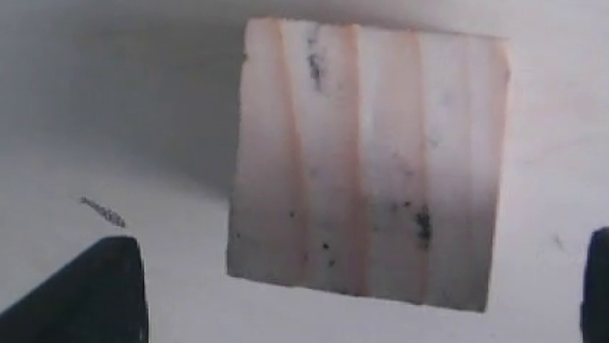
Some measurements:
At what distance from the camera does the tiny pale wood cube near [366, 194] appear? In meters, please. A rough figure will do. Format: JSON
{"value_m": 0.13}
